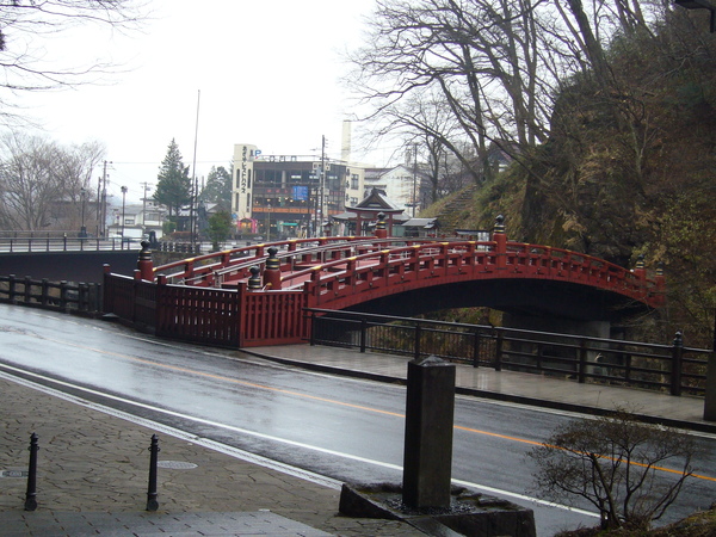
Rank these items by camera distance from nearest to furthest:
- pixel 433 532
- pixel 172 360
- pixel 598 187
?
pixel 433 532
pixel 172 360
pixel 598 187

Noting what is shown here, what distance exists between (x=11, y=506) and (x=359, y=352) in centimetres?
1467

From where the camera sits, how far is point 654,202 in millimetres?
36938

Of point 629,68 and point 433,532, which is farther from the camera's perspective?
point 629,68

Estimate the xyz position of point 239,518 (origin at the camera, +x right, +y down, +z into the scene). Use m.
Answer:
(-0.98, 2.07, 6.46)

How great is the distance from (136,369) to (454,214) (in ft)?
177

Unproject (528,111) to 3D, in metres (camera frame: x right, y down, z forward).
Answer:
(10.11, -9.33, 46.34)

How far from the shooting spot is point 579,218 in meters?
41.0

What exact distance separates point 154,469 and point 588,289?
1322 inches

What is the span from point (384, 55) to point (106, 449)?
35.7 metres

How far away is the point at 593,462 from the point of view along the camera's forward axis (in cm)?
675

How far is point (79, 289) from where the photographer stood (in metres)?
28.9

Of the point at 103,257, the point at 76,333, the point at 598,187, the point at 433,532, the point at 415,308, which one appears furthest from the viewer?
the point at 103,257

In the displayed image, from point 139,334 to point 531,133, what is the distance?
32.5m

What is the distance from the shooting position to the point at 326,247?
2995 centimetres

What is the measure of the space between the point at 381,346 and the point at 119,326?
9.36m

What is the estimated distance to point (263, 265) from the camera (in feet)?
95.1

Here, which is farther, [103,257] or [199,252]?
[199,252]

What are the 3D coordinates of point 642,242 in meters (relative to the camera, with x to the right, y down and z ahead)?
(14.54, -1.31, 39.81)

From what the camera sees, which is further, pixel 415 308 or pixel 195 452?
pixel 415 308

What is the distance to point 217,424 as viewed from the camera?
12023mm

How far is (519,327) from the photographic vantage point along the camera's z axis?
41.7m

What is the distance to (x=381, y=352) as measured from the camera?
70.1ft
